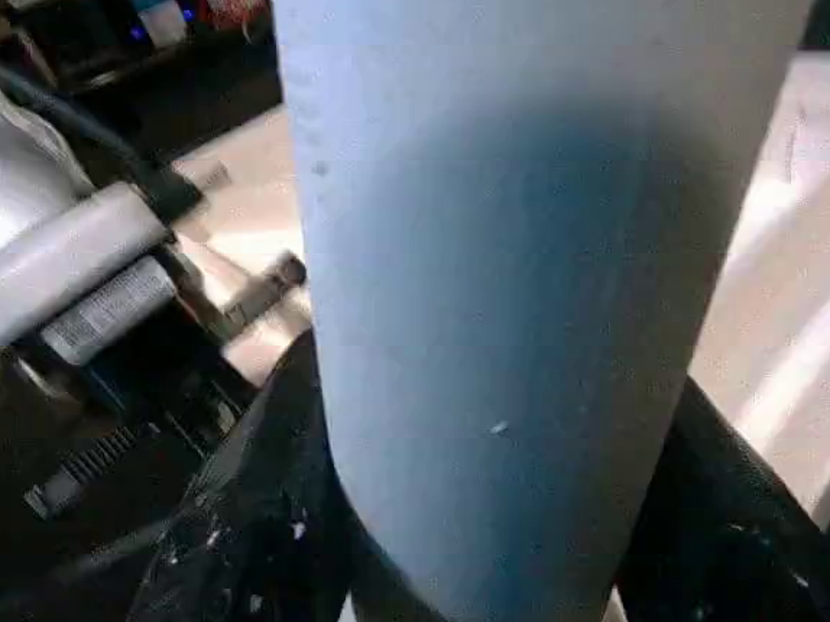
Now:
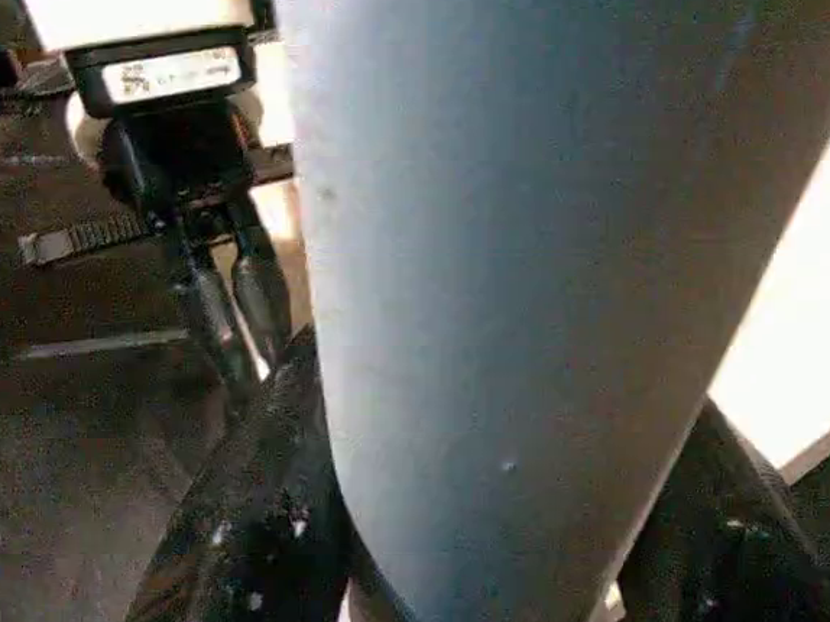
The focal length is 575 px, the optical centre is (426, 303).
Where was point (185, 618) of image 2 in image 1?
on the gripper
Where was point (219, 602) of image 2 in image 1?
on the gripper
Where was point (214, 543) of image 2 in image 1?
on the gripper
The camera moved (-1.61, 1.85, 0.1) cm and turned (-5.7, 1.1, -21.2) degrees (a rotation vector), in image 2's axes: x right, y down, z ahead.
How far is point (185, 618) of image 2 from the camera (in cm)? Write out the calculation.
In image 1: it moves with the camera, so can't triangulate
Depth ≈ 5.3 cm
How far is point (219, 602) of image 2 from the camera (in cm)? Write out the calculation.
In image 1: it moves with the camera, so can't triangulate
Depth ≈ 5.4 cm
